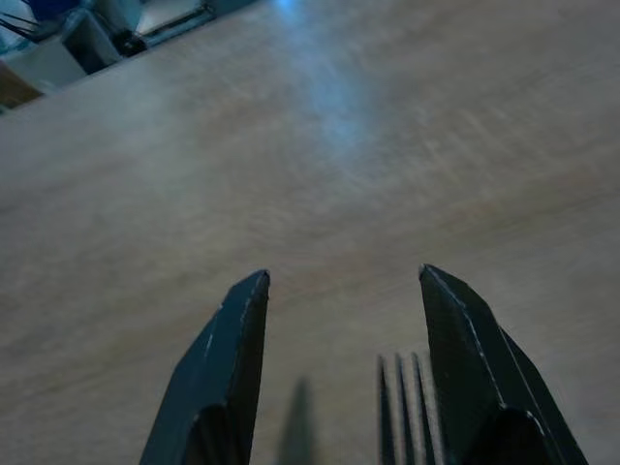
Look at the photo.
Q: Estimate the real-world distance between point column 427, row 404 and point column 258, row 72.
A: My estimate is 33.1 centimeters.
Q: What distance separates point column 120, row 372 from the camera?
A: About 19.2 centimeters.
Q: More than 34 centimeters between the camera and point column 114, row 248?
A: Nope
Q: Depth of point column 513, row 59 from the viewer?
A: Point column 513, row 59 sits about 26.2 centimeters away.
